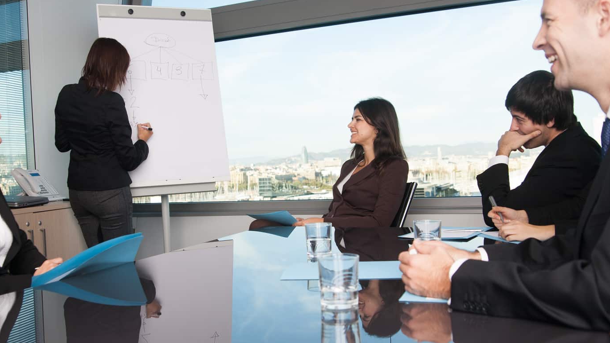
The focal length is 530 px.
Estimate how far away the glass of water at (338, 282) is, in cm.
94.3
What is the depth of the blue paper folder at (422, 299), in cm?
99.1
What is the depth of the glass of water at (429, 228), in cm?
155.8
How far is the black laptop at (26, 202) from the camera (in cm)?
350.8
